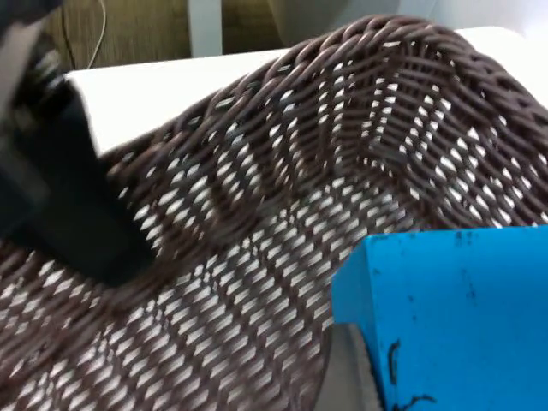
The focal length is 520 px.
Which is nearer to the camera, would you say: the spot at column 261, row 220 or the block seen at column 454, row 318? The block seen at column 454, row 318.
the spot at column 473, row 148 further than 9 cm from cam Yes.
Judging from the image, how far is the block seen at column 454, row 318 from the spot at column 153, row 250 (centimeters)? 13.7 cm.
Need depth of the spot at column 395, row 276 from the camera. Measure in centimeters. 9.8 cm.
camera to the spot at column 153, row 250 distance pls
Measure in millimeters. 207 mm.
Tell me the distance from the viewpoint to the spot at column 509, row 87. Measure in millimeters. 208 mm.
